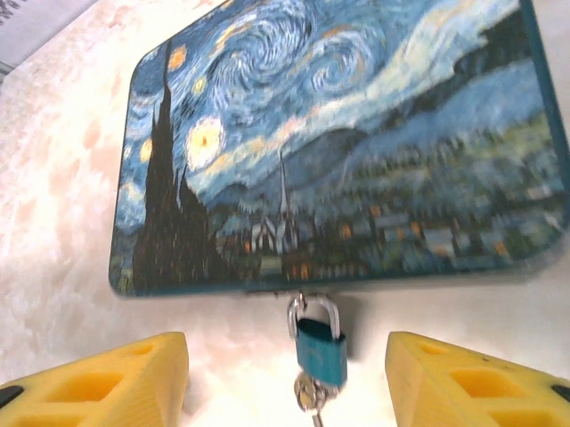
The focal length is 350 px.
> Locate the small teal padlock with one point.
(321, 350)
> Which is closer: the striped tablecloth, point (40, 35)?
This photo doesn't show any striped tablecloth.
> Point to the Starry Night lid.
(338, 141)
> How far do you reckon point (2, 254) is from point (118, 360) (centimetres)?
48.6 cm
